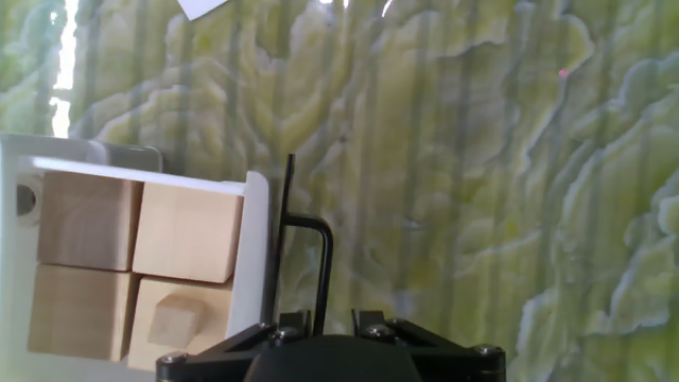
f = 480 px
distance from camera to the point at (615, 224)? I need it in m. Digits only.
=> 0.411
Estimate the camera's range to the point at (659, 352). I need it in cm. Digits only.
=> 41.4
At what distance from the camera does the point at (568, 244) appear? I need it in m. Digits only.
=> 0.410
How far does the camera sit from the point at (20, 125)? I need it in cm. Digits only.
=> 40.4
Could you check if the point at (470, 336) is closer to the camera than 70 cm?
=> Yes
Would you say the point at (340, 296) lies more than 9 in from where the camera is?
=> Yes
